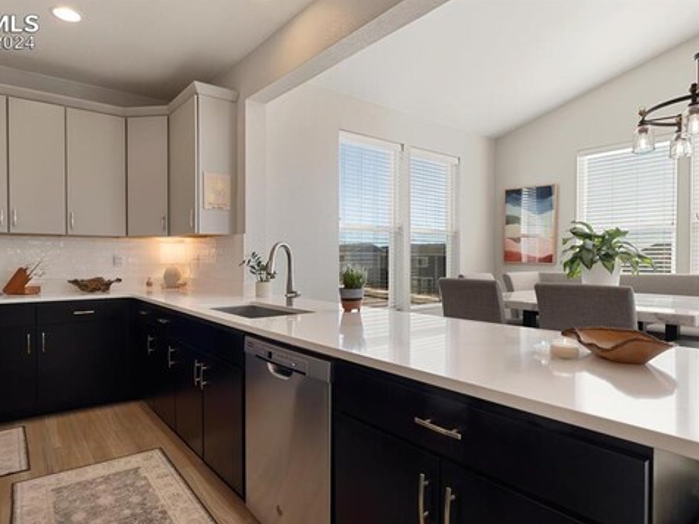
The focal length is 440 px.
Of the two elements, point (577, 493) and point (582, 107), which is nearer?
point (577, 493)

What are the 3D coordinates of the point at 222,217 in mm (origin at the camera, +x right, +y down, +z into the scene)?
(-969, -334, 3285)

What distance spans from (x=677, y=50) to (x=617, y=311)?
144 inches

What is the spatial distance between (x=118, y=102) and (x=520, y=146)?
14.9 ft

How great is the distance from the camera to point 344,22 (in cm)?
232

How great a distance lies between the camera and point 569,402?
903mm

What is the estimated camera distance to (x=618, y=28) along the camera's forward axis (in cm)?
399

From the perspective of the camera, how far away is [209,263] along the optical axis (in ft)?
12.0

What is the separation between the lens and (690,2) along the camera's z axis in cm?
382

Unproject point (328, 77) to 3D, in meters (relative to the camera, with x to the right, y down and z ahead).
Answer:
(-0.19, -1.60, 3.80)

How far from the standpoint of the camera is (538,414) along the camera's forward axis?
3.04ft

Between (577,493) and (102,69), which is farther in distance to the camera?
(102,69)

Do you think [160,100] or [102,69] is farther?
[160,100]

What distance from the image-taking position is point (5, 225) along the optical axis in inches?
119

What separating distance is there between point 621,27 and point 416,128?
1.94 m

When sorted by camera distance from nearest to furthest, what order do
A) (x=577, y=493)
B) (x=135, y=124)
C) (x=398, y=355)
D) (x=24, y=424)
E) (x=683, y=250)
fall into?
1. (x=577, y=493)
2. (x=398, y=355)
3. (x=24, y=424)
4. (x=135, y=124)
5. (x=683, y=250)

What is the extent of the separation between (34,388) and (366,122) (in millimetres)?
3518

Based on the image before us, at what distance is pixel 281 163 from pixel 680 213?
3951 mm

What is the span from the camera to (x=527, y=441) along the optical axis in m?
0.95

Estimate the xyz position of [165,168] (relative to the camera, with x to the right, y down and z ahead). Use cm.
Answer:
(-152, -77, 354)

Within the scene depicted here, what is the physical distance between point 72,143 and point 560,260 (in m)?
5.09

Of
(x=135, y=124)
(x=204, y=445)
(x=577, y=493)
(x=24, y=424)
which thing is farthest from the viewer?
(x=135, y=124)

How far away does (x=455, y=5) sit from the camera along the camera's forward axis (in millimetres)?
3277
